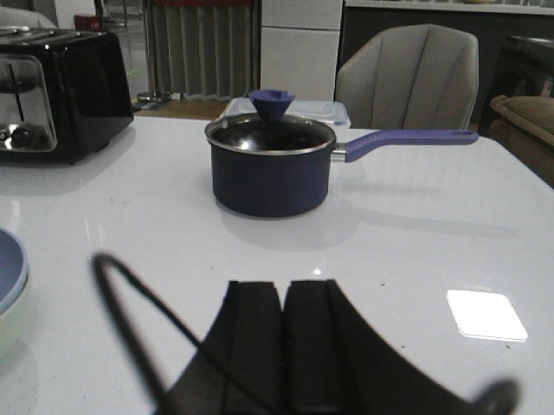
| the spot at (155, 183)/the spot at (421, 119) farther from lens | The spot at (421, 119). |
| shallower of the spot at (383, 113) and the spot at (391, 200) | The spot at (391, 200). |
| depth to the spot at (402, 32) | 152 centimetres. |
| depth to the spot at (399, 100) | 158 centimetres. |
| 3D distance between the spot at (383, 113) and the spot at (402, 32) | 29 centimetres. |
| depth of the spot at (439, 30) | 149 centimetres. |
